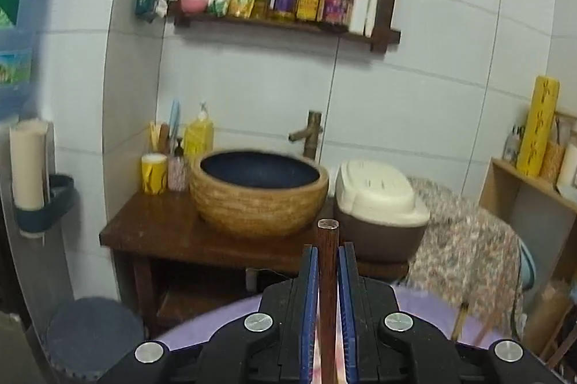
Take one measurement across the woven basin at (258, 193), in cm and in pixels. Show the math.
Physical span: about 35.2 cm
Edge pixels: (189, 194), (327, 194)
Span in pixels = 327 - 189 = 138 px
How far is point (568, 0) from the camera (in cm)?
108.2
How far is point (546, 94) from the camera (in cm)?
105.6
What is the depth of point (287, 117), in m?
1.18
